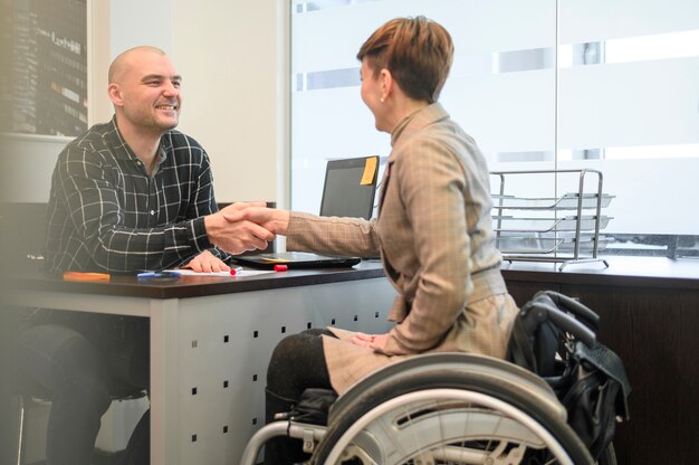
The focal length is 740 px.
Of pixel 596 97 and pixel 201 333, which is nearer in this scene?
pixel 201 333

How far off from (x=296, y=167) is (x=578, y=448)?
261cm

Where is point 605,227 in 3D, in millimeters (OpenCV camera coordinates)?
(858, -17, 2471)

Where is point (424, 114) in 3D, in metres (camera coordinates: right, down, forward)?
(0.14, -0.23, 1.41)

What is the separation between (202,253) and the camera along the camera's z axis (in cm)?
191

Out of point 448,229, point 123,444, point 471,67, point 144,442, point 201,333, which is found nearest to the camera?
point 448,229

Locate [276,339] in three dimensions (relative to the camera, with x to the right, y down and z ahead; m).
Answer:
(-0.17, 0.25, 1.72)

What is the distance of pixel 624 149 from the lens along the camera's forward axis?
267 cm

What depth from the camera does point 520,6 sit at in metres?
2.94

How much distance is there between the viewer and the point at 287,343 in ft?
4.75

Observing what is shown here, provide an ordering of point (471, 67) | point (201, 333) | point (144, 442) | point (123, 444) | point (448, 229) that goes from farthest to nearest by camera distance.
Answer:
point (471, 67), point (123, 444), point (144, 442), point (201, 333), point (448, 229)

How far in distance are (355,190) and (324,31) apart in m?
1.41

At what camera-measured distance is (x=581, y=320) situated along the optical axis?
5.27ft

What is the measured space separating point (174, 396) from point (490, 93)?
202 centimetres

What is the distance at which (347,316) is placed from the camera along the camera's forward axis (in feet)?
6.42

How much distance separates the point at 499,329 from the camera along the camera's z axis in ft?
4.25

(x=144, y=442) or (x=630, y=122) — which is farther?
(x=630, y=122)

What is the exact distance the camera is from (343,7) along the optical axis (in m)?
3.42

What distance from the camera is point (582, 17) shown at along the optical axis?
2.78 m

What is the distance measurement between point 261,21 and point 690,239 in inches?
82.3

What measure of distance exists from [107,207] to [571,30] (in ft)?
6.16

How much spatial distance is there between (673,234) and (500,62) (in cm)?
97

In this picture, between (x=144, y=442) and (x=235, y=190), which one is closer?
(x=144, y=442)
